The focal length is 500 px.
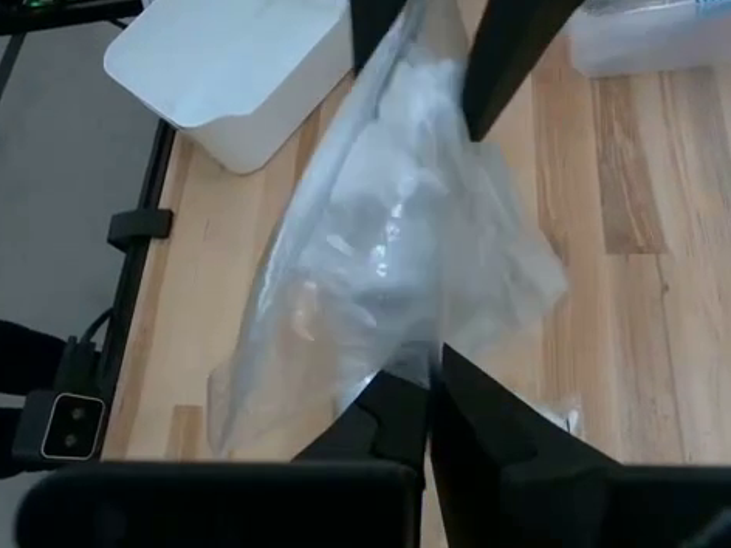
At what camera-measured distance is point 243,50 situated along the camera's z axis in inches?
18.24

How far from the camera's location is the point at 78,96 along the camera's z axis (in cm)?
170.1

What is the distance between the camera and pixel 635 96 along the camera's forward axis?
1.229ft

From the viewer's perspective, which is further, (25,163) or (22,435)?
(25,163)

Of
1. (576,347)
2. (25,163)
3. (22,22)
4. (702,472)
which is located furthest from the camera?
(25,163)

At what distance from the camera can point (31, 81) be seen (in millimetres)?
1792

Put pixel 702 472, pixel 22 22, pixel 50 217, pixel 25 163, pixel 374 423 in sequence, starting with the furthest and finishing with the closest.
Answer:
pixel 25 163, pixel 50 217, pixel 22 22, pixel 374 423, pixel 702 472

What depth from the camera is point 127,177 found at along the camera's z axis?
151.8 cm

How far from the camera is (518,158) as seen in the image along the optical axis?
38.0cm

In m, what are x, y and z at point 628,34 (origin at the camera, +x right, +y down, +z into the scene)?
(0.187, -0.171, 0.350)

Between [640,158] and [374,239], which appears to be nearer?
[374,239]

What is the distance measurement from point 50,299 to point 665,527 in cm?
166.4

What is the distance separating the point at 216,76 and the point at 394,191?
1.358ft

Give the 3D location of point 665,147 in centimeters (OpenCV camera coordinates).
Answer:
(21.7, -9.1, 35.5)

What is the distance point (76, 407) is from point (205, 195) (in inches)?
7.59

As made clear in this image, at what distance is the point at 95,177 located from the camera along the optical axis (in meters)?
1.550

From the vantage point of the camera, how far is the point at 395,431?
0.066m

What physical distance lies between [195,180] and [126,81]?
0.305 feet

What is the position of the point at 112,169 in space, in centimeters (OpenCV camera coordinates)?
(-77.4, -31.9, 154.3)

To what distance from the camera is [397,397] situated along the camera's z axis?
0.077 meters

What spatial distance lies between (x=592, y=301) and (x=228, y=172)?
1.023 ft

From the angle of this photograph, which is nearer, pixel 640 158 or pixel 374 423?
pixel 374 423

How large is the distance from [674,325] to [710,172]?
11.6 cm
